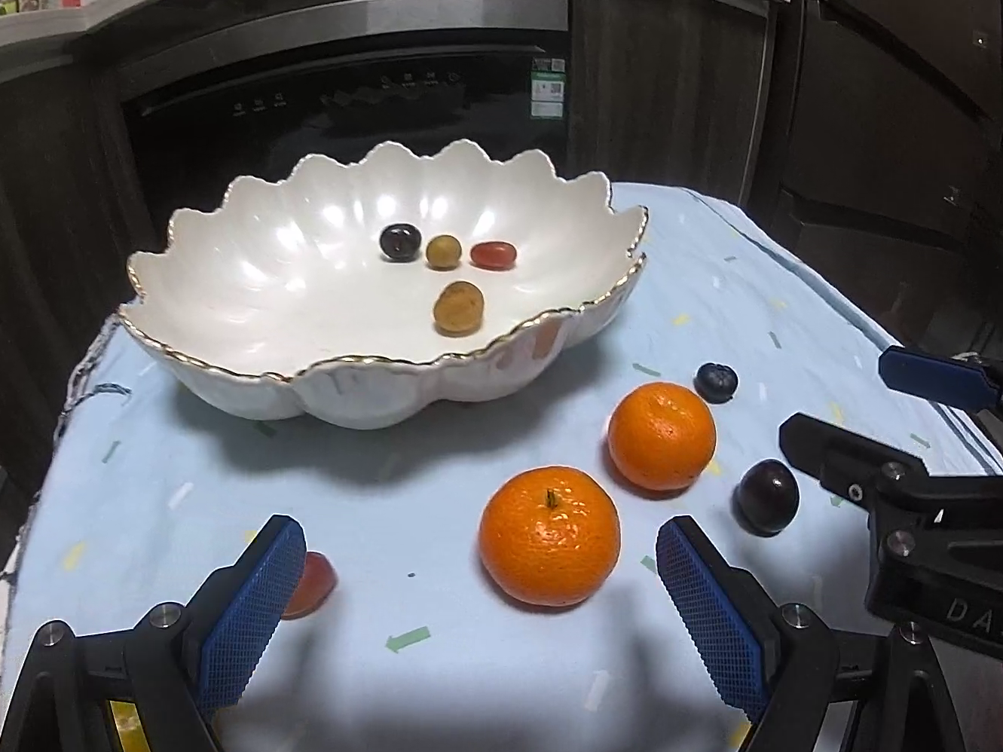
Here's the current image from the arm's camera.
Prompt: If a pointer moved straight across the picture from left to right, would it pass the mandarin at pixel <551, 527> before the blueberry at pixel <714, 380>?
Response: Yes

Prompt: If the photo were rotated 180 degrees, which side of the mandarin at pixel <551, 527> would the blueberry at pixel <714, 380> be on, right or left?
Response: Left

Prompt: Calling sorted(objects, key=lambda o: o.y) on pixel coordinates with y pointing down, which is first, the blueberry at pixel <714, 380> or the mandarin at pixel <551, 527>?
Response: The blueberry

Prompt: If the arm reached for the image centre instead of the white bowl at pixel <274, 306>, which way would it need to shift to reach the white bowl at pixel <274, 306>, right or left?
Response: Left

Prompt: If the blueberry at pixel <714, 380> and the mandarin at pixel <551, 527> were towed in a line straight toward the camera, would the mandarin at pixel <551, 527> be in front?
Response: Yes

